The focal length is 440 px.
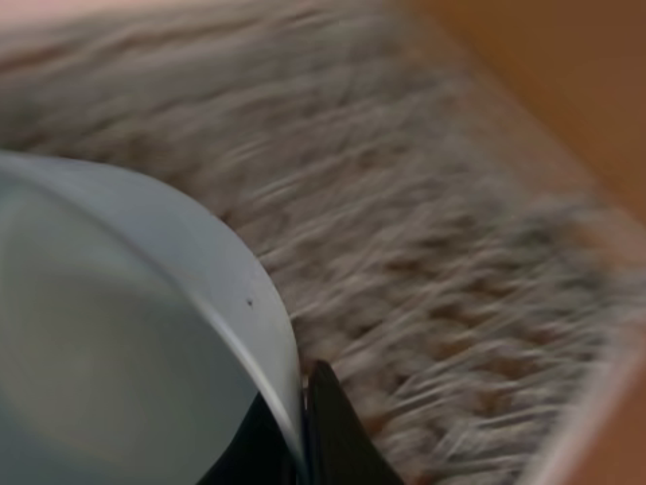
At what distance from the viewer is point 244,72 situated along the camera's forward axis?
40.5cm

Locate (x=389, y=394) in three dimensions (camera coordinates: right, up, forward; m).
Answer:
(0.052, -0.120, 0.350)

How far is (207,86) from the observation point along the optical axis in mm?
385

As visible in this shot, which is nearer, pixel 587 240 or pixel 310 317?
pixel 310 317

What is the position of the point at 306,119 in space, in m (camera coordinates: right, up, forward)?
(-0.017, 0.118, 0.419)

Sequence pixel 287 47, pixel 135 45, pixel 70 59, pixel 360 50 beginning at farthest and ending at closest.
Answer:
pixel 360 50 > pixel 287 47 > pixel 135 45 > pixel 70 59

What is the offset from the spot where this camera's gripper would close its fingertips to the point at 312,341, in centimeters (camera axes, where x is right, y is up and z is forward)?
(-0.1, -4.2, 24.5)

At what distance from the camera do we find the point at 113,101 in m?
0.35

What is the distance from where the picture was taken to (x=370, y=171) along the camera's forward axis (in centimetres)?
43.2

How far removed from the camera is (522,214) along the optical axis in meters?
0.48

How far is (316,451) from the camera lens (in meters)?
0.06

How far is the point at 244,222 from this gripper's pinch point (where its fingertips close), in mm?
281

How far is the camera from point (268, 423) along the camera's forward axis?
2.63 inches

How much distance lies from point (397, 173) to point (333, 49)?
15.0 centimetres

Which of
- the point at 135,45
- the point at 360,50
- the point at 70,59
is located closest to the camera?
the point at 70,59

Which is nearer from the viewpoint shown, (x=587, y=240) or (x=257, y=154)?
(x=257, y=154)

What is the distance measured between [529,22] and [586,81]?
3.46 inches

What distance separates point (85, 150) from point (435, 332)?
327 millimetres

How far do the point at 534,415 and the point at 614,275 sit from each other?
170mm

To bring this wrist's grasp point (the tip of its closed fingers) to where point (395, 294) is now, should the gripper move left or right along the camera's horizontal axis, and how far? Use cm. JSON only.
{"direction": "right", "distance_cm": 7.0}

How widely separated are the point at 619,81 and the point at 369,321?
35.2 centimetres

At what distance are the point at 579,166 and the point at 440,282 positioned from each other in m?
0.23

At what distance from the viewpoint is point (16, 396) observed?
0.13 metres

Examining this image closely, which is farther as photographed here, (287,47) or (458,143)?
(458,143)

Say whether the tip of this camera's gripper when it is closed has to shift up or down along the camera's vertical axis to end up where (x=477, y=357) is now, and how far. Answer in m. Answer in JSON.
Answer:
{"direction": "down", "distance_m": 0.067}

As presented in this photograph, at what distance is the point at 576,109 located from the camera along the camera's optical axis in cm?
48.8

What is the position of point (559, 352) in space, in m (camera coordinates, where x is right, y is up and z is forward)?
(0.221, -0.103, 0.425)
